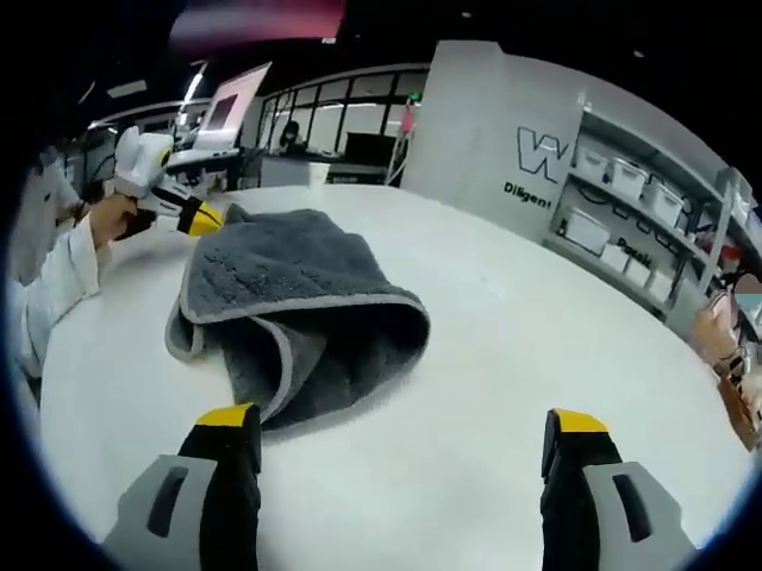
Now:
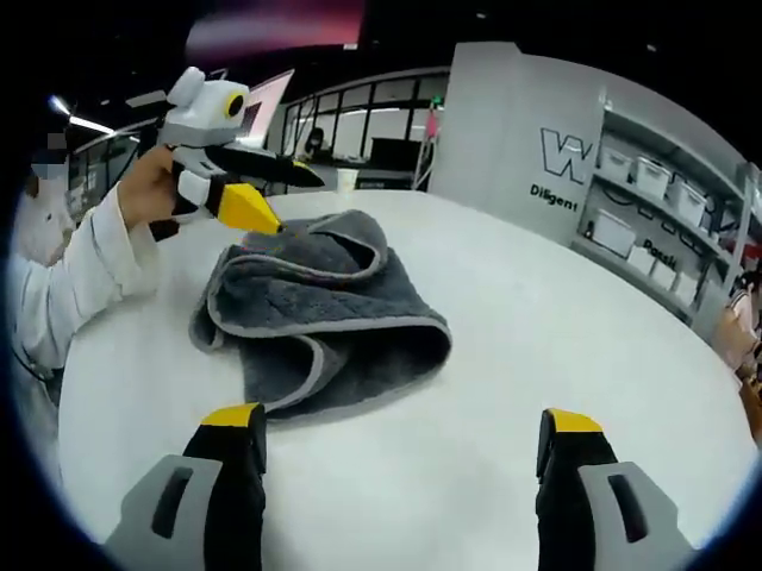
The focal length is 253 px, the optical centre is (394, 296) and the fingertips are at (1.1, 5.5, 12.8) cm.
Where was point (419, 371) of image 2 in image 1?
[398, 360]
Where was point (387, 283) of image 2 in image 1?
[357, 263]
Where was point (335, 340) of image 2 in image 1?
[307, 325]
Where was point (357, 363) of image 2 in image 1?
[338, 362]
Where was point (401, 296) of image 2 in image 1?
[372, 275]
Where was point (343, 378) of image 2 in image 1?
[326, 381]
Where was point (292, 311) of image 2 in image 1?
[260, 287]
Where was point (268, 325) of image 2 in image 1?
[237, 305]
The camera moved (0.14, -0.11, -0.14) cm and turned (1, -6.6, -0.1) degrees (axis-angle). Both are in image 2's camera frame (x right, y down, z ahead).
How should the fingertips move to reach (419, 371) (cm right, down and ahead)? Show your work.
Same point in image 1: (398, 360)
Lens distortion: small
Without the rotation = (398, 360) rotated by (-1, 6.6, 0.1) degrees = (427, 365)
Shift in x = 427 - 419 = 8 px, too small to triangulate
Depth ≈ 18.4 cm
Right of the camera ≈ 1.9 cm
Down from the camera ≈ 5.7 cm
Offset = (right, down, depth) - fingertips = (1.9, 5.7, 18.4) - (1.1, 5.5, 12.8) = (0.8, 0.2, 5.6) cm
Is that point where the fingertips would close? no
